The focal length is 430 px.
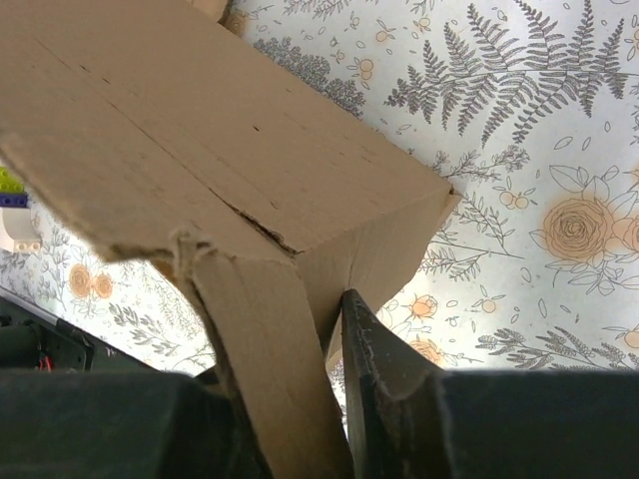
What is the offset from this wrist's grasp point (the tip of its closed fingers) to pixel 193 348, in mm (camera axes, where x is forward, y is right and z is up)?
(280, -128, -88)

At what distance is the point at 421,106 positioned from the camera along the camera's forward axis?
0.322 metres

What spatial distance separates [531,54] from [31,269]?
0.594 m

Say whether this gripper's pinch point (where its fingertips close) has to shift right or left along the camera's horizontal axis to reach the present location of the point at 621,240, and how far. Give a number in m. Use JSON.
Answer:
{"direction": "right", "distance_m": 0.188}

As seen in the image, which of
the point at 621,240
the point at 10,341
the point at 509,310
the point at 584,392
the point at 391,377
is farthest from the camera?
the point at 10,341

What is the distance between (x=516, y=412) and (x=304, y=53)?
37.7 cm

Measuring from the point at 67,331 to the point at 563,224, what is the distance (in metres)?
0.532

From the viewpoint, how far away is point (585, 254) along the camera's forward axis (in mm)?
276

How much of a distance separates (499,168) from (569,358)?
0.137 m

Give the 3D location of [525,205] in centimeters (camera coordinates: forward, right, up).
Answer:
(29.1, 14.1, 2.4)

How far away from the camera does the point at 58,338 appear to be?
51.1 centimetres

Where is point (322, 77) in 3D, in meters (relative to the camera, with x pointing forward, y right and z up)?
(0.358, 0.003, 0.134)

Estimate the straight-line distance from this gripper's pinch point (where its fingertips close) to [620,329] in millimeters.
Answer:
226

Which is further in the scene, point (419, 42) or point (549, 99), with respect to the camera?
point (419, 42)

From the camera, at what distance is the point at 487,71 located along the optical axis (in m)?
0.301

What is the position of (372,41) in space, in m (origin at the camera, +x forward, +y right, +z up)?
(0.338, 0.042, 0.155)

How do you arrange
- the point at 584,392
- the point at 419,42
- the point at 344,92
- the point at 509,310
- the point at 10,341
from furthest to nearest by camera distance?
the point at 10,341 → the point at 344,92 → the point at 419,42 → the point at 509,310 → the point at 584,392

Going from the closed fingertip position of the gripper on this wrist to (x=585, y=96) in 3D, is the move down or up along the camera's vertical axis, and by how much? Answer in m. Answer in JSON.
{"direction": "up", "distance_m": 0.113}

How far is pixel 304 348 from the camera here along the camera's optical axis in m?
0.096

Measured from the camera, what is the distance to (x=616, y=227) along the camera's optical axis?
26.7 cm

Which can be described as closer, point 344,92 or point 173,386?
point 173,386

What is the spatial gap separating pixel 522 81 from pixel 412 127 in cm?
8.0

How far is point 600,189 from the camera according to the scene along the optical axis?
0.271m

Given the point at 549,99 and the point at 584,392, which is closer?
the point at 584,392

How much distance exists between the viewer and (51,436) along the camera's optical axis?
3.1 cm

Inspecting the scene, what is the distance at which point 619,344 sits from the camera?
26.8cm

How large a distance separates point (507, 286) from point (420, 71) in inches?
6.71
